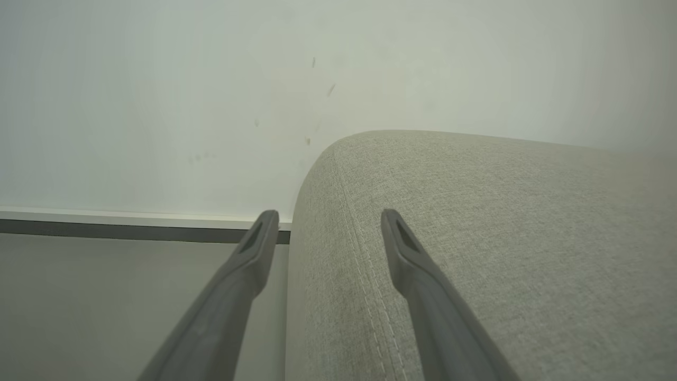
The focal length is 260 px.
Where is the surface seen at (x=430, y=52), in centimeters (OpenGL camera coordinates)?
(14.3, 24.8, -39.5)

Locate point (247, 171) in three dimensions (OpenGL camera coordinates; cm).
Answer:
(-16.8, 7.4, -47.3)

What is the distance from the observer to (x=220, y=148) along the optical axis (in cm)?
44.4

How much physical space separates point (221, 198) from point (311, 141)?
208 millimetres

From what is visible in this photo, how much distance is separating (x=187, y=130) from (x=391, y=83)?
13.58 inches

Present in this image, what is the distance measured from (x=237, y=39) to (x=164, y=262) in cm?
40.3

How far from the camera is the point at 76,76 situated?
0.357m

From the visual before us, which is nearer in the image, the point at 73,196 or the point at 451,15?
the point at 451,15

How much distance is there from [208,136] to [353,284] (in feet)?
1.340

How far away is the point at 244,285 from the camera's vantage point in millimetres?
81

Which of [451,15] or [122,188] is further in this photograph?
[122,188]

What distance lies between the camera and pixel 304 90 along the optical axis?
0.407 m

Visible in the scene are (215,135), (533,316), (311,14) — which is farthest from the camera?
(215,135)

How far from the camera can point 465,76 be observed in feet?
1.382

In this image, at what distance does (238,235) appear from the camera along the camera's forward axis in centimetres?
53.6

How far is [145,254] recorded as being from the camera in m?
0.480

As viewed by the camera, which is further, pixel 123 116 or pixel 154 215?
pixel 154 215

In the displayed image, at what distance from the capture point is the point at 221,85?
1.279 feet

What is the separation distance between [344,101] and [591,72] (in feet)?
1.463

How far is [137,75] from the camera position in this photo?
0.368 meters

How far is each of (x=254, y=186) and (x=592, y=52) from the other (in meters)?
0.642

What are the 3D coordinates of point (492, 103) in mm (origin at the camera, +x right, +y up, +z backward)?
(274, 192, -451)

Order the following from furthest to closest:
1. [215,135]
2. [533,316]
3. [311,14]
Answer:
1. [215,135]
2. [311,14]
3. [533,316]
